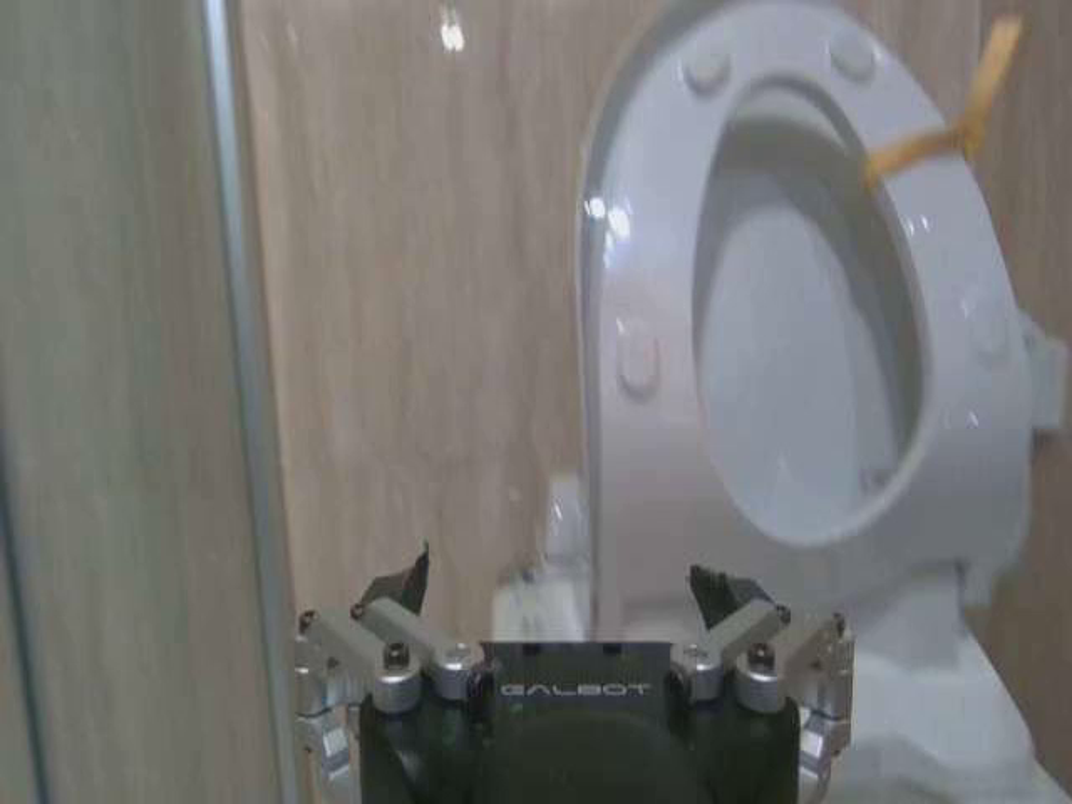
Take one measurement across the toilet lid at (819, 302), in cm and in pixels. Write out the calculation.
Actual span ≈ 35.1 cm
Edges: (582, 324), (1008, 286)
Span in pixels = sqrt((1008 - 582)^2 + (324 - 286)^2) = 428 px
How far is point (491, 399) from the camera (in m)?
0.752
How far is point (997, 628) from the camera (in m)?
0.801
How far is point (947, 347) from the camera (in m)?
0.445
